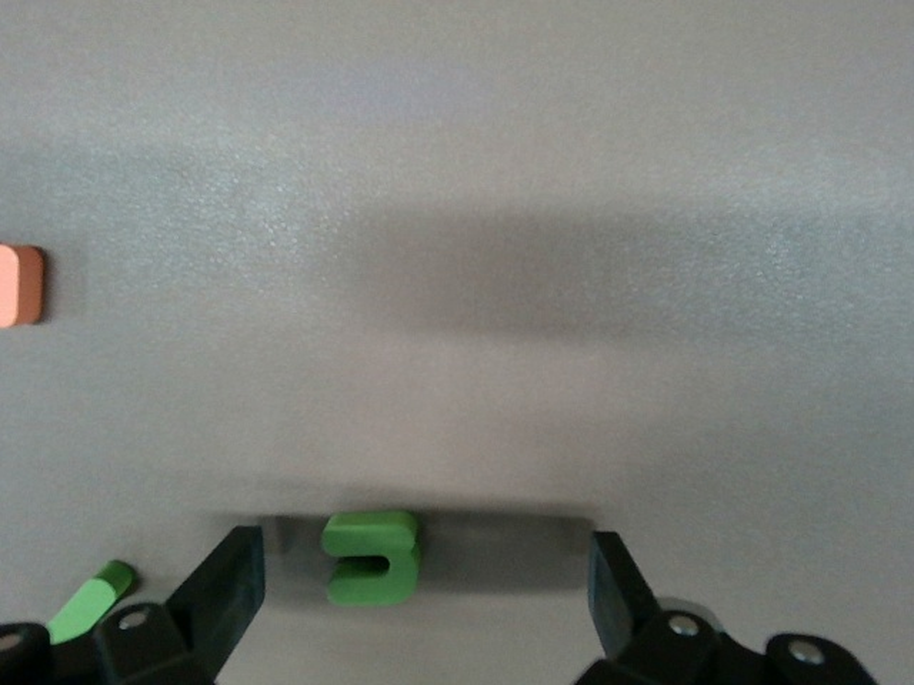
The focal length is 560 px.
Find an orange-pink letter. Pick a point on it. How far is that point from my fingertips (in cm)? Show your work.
Where the fingertips would meet: pixel (426, 557), depth ≈ 16.4 cm
Orange-pink letter: pixel (22, 284), depth ≈ 13.2 cm
Ahead = object depth − fingertip depth = 13.2 − 16.4 = -3.2 cm
Right of the fingertips ≈ -9.5 cm
Down from the fingertips ≈ -7.8 cm
Total distance = √(ahead² + right² + down²) = √((-3.2)² + (-9.5)² + (-7.8)²) = 12.7 cm
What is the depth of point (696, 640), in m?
0.100
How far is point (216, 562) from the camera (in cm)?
13.2
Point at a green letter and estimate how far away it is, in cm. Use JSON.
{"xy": [370, 554], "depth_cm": 14.2}
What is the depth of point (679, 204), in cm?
13.3
